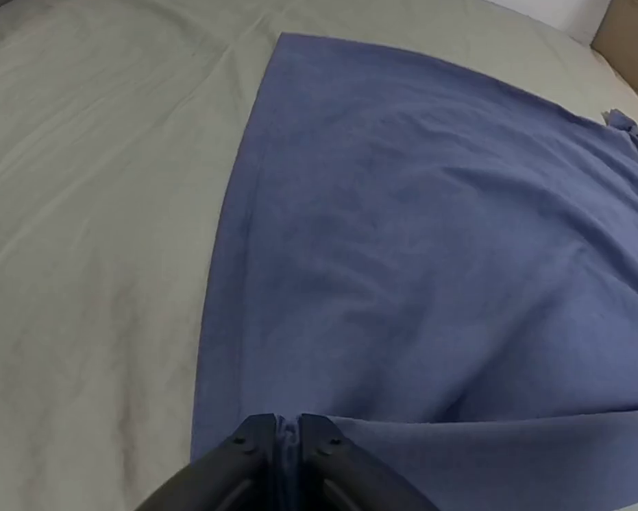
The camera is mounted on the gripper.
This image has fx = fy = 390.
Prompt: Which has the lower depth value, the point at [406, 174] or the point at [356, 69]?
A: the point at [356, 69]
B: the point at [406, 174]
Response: B

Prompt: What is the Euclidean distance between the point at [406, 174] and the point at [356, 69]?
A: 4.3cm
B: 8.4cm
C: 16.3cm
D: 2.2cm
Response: C

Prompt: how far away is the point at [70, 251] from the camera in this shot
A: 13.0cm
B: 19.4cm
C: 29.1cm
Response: B

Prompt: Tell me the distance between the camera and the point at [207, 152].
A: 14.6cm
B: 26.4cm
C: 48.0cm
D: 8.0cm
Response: B

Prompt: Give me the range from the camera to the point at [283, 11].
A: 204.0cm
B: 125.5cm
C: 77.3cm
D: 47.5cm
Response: D

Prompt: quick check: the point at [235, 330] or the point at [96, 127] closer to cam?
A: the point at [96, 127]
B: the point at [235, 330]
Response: B

